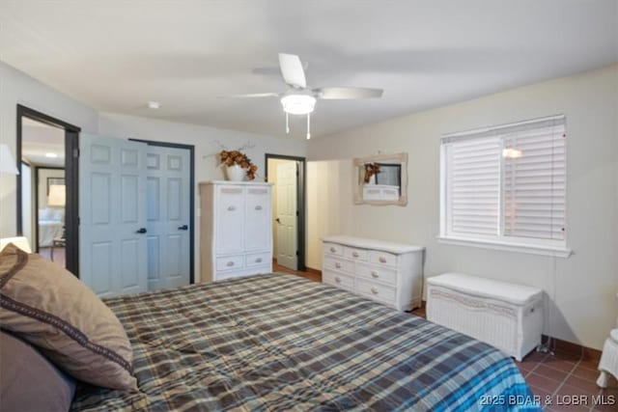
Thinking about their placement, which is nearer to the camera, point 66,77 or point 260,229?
point 66,77

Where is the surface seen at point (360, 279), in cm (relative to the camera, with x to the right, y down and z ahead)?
(62, 88, 387)

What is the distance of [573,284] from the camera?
2611 millimetres

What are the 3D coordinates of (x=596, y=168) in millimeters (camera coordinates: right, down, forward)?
(2217, -291, 2492)

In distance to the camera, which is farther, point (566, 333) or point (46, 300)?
point (566, 333)

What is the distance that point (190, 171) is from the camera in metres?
4.35

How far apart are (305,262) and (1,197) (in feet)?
13.6

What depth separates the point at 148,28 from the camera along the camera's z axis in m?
1.89

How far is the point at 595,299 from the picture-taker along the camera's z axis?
2514 mm

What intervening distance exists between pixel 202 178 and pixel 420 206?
2879mm

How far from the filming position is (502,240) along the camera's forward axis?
311 centimetres

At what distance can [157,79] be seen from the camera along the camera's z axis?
2699 millimetres

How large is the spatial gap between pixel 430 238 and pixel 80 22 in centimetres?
354

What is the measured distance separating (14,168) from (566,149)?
13.0 ft

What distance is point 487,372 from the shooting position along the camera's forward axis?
127 centimetres

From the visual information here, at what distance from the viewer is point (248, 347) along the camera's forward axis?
1382mm

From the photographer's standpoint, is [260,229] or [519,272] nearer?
[519,272]

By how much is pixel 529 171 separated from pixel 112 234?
4233 millimetres

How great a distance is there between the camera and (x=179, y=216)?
4289mm

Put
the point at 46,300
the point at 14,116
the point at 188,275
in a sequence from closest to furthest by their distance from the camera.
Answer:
1. the point at 46,300
2. the point at 14,116
3. the point at 188,275

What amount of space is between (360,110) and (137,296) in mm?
2821

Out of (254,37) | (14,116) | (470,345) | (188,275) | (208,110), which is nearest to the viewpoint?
(470,345)

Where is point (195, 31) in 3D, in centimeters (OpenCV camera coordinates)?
(-68, -104, 192)
